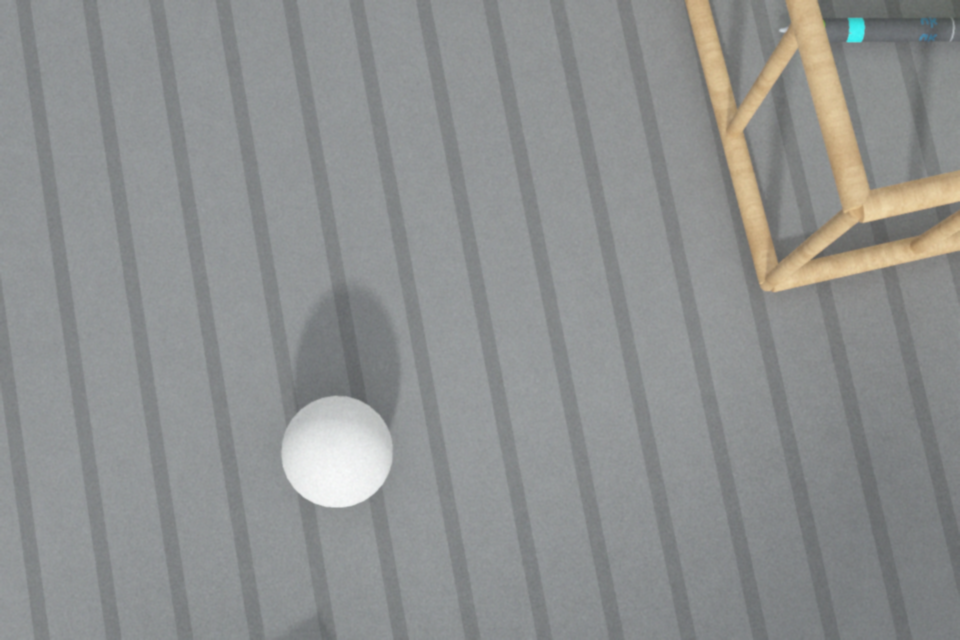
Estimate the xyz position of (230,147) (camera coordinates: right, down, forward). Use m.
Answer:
(-0.085, -0.059, 0.447)

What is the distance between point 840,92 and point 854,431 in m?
0.140

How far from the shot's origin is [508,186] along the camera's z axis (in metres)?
0.444

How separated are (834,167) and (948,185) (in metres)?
0.028

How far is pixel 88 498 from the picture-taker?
429 mm

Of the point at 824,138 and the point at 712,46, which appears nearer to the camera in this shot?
the point at 824,138

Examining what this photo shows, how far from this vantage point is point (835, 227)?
1.135 feet

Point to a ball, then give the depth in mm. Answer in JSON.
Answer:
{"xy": [337, 451], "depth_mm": 396}

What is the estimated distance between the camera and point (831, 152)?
33.2cm

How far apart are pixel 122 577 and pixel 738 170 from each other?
243 mm

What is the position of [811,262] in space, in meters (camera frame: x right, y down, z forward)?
(0.110, -0.019, 0.432)

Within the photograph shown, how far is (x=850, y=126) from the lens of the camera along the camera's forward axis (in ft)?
1.088

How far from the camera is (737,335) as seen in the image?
0.436 metres

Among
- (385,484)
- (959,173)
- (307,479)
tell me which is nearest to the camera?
(959,173)

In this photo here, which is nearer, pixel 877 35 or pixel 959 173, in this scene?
pixel 959 173

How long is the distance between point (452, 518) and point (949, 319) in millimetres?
179

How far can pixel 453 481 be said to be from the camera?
16.91 inches

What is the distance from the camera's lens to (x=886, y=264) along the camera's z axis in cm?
43.3
